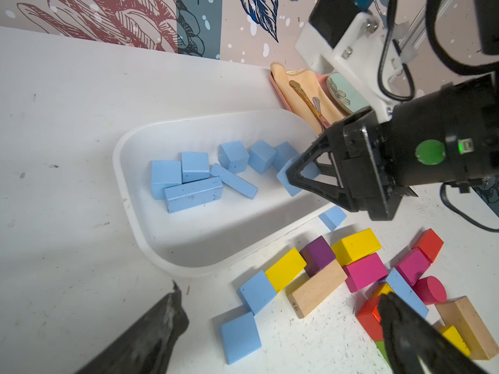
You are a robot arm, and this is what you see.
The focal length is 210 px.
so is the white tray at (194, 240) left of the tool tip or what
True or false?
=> True
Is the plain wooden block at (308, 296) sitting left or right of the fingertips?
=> right
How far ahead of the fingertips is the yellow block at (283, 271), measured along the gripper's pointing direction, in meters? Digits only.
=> 0.105
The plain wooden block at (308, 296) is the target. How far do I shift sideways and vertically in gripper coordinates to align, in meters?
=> right: 0.032; down: 0.117
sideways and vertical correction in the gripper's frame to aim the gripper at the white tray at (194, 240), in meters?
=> left: 0.093; down: 0.069
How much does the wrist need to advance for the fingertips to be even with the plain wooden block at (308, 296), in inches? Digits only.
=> 3.5
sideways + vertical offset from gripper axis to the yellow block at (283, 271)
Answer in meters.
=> right: 0.005; down: 0.101
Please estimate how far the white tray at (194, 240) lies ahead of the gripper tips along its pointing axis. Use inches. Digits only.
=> 4.6
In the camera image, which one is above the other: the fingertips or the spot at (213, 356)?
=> The fingertips
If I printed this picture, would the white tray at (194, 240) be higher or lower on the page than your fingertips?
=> Higher
